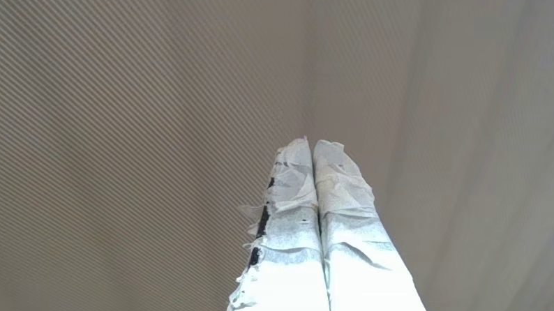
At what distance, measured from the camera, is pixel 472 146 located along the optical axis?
339 mm

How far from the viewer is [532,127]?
0.360 m

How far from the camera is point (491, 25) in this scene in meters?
0.277

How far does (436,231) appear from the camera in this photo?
396mm

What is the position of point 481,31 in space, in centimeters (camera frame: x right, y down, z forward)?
(12.2, -7.4, 27.6)

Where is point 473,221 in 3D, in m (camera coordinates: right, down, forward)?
(0.180, 0.061, 0.412)

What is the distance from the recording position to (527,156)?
0.384 meters

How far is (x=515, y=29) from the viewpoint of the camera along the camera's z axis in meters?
0.286

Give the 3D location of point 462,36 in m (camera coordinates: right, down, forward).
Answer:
(0.110, -0.070, 0.274)

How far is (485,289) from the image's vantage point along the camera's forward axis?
1.744ft

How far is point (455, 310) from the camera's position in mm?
535

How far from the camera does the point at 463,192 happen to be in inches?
14.79
